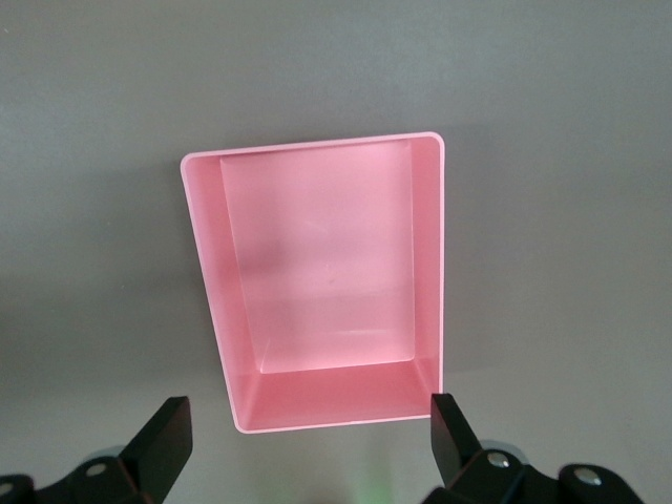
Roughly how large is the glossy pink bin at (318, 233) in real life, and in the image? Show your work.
Actual size ≈ 32.6 cm
Opposite edges: (311, 143), (336, 424)
Size in pixels = √((336 − 311)² + (424 − 143)²) = 282 px
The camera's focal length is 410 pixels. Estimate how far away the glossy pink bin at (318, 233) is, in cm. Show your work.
Depth = focal length × actual size ÷ size in pixels = 410 × 32.6 ÷ 282 = 47.4 cm
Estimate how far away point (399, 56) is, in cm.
42.7
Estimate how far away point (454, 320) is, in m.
0.540
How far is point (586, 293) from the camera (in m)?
0.532
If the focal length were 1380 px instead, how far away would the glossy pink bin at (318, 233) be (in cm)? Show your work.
Depth = focal length × actual size ÷ size in pixels = 1380 × 32.6 ÷ 282 = 159.5 cm
